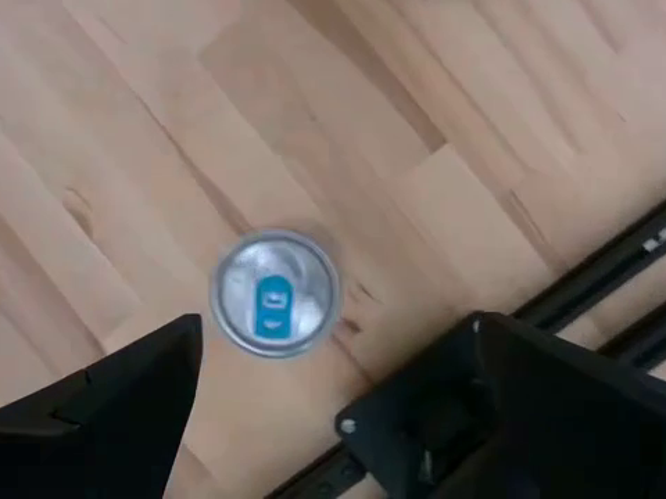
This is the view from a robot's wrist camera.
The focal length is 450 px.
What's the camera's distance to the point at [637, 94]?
Somewhere near 11.5 inches.
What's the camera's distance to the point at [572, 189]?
Somewhere near 11.8 inches.
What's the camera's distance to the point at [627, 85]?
Somewhere near 11.5 inches.
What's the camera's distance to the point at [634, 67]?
Somewhere near 11.4 inches.
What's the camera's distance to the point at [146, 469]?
Somewhere near 3.0 inches.
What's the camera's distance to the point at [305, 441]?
Somewhere near 12.4 inches.
